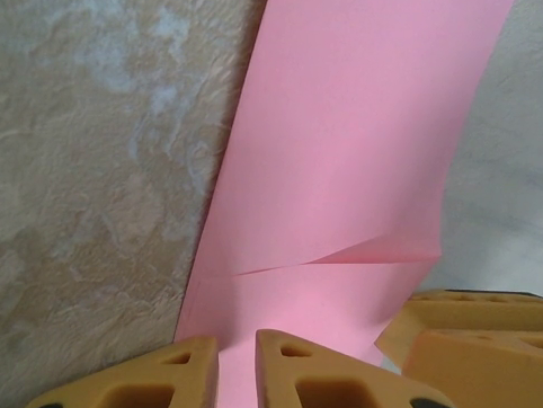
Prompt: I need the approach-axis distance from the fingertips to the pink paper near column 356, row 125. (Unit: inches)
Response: 1.0 inches

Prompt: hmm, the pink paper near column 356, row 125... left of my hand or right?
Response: right

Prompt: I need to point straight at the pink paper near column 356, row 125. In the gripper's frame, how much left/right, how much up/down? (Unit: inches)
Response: right: 1.1 inches and up: 1.6 inches

